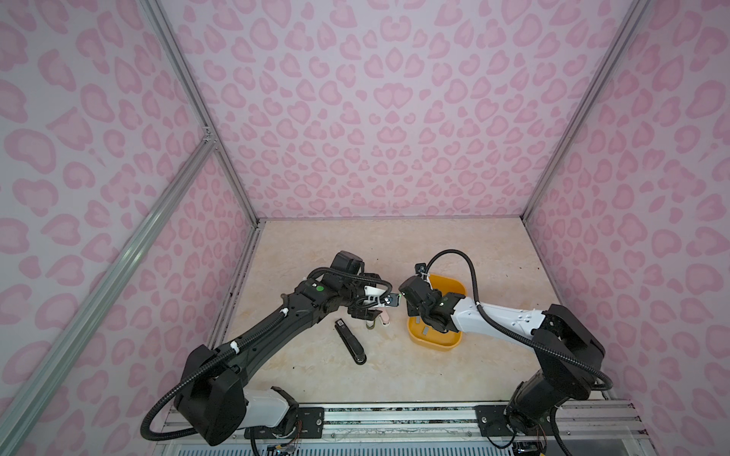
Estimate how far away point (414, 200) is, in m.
1.209
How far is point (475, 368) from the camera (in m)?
0.844
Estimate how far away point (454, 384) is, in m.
0.815
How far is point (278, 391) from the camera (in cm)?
66.4
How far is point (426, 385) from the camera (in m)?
0.814
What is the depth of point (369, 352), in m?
0.873
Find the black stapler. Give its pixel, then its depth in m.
(354, 346), 0.848 m
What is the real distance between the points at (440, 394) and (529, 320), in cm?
42.9
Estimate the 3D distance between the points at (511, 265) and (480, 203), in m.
0.298
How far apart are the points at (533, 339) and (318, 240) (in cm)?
87.7
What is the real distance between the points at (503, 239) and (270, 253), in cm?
94.0
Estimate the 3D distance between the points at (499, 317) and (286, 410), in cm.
50.2
